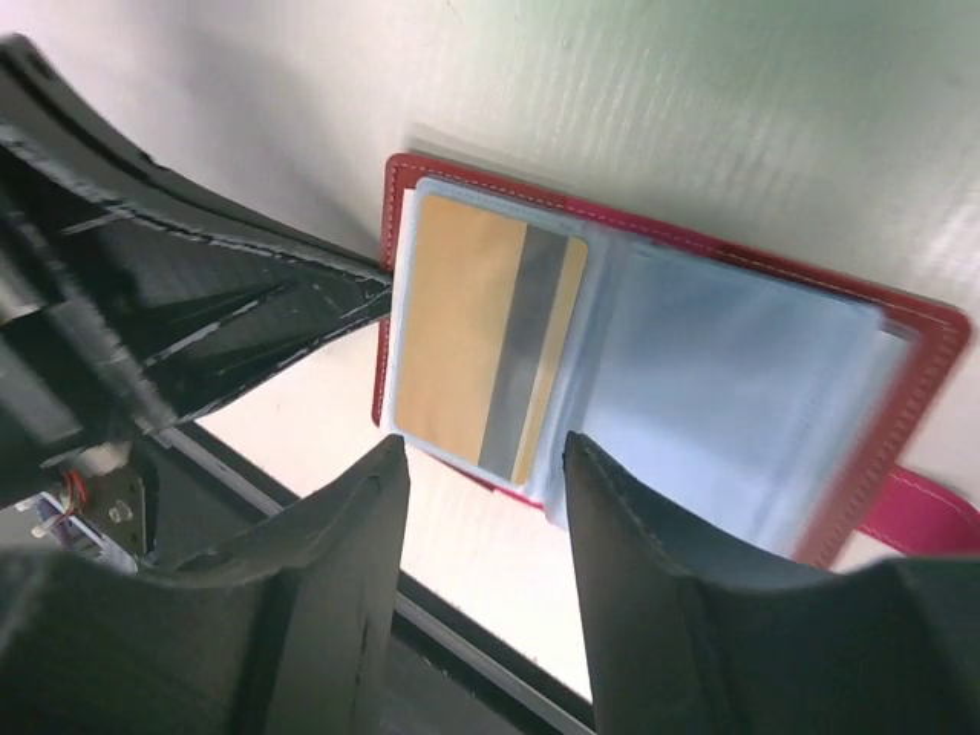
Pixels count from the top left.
Question: What side-to-side motion aligns the claw with the card holder near x=743, y=378? Use a full sentence.
Answer: Seen from the wrist camera, the card holder near x=743, y=378 is offset from the fingertips by 0.068 m right.

Question: What about the thin pale credit card near x=495, y=279, within 0.02 m of the jaw tips? Yes or no?
Answer: No

